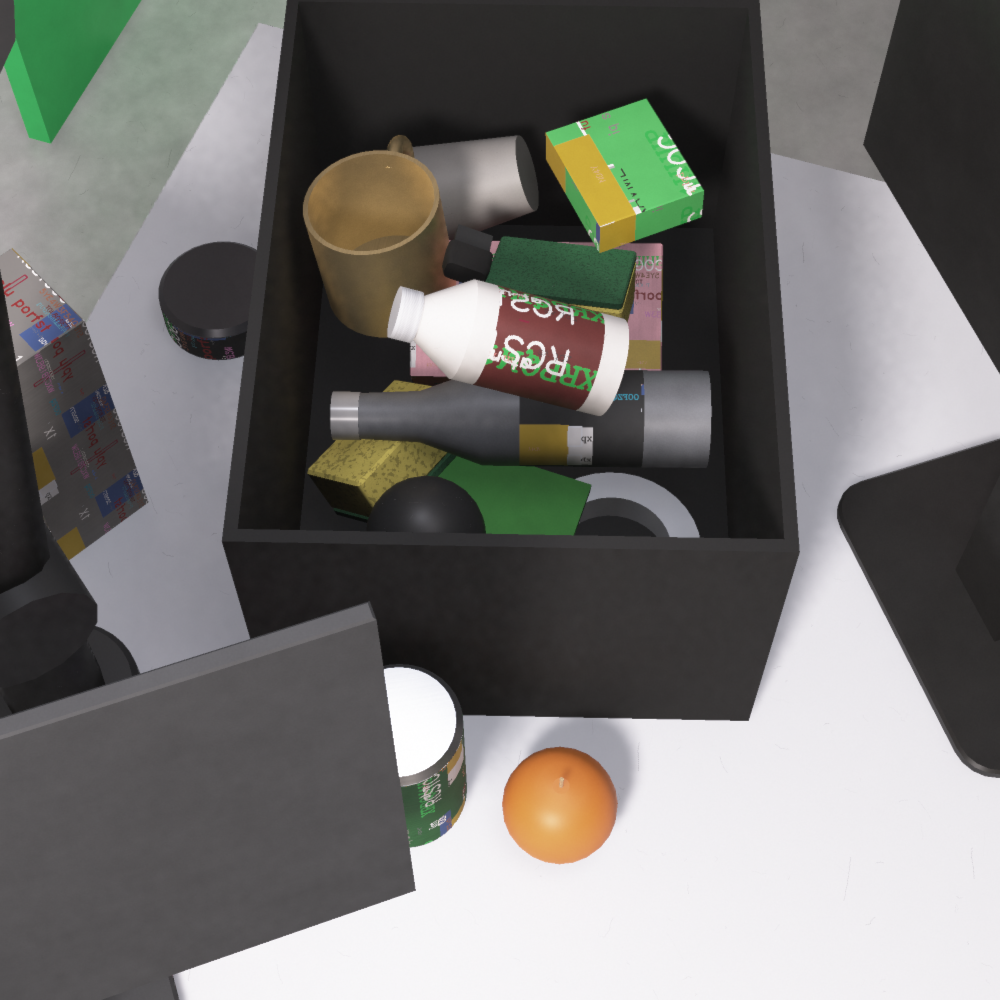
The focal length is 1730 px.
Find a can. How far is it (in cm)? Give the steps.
Position in the image: (209, 299)
Edge pixels: (197, 356), (211, 242)
Span in the image = √((211 − 197)² + (356 − 242)²) = 115 px
Physical span ≈ 8.4 cm
Distance = focal length × physical span ÷ span in the image = 1730 × 8.4 ÷ 115 = 126.4 cm
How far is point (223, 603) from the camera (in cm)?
112.9
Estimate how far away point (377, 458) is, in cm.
107.6
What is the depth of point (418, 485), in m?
1.038
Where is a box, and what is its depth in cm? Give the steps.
Position in the image: (624, 175)
Edge pixels: (567, 194), (681, 154)
Span in the image = √((681 − 567)² + (194 − 154)²) = 121 px
Physical span ≈ 7.6 cm
Distance = focal length × physical span ÷ span in the image = 1730 × 7.6 ÷ 121 = 108.7 cm
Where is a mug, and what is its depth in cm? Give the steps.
Position in the image: (376, 219)
Edge pixels: (316, 259), (444, 220)
Span in the image = √((444 − 316)² + (259 − 220)²) = 134 px
Physical span ≈ 8.2 cm
Distance = focal length × physical span ÷ span in the image = 1730 × 8.2 ÷ 134 = 105.9 cm
